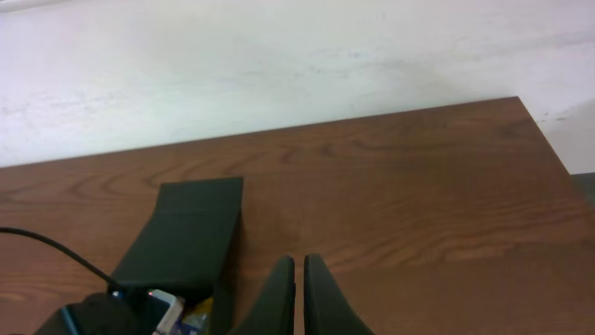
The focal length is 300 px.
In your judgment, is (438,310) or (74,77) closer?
(438,310)

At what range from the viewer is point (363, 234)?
0.57 meters

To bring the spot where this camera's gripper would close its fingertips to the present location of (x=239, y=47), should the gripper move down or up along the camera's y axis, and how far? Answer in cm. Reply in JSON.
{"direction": "up", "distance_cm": 26.8}

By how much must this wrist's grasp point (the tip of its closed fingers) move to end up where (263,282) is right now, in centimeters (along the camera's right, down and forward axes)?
(-5.7, 17.8, 45.7)

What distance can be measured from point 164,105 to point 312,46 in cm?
36.7

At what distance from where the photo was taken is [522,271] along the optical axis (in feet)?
1.63

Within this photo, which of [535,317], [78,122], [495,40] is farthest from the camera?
[78,122]

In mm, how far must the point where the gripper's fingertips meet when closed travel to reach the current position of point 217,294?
452

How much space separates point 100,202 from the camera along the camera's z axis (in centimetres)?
70.6

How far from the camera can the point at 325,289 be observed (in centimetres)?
6.9

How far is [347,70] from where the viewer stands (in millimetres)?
642

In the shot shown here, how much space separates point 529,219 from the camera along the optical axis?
54.2cm

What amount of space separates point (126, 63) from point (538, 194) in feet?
2.79

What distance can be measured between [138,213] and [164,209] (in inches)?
2.41

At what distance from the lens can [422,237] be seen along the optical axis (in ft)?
1.81

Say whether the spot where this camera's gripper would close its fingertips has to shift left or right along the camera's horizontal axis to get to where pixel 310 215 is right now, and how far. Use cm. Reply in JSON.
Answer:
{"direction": "right", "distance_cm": 3.1}

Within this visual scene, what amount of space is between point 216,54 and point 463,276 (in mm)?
613

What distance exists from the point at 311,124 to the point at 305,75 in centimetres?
13.3

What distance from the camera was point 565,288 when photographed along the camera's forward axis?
1.563 feet

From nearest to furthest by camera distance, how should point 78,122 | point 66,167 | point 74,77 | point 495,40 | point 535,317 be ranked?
point 535,317
point 495,40
point 74,77
point 78,122
point 66,167

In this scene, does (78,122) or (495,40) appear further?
(78,122)

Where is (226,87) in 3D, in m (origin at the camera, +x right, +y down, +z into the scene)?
(-0.151, -0.174, 0.665)

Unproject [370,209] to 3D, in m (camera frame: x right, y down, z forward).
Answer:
(0.150, 0.087, 0.598)

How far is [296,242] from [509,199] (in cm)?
41.3

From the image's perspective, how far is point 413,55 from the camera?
61.9 cm

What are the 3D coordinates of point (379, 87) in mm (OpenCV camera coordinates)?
(191, -177, 677)

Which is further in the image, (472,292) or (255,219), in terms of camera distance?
(255,219)
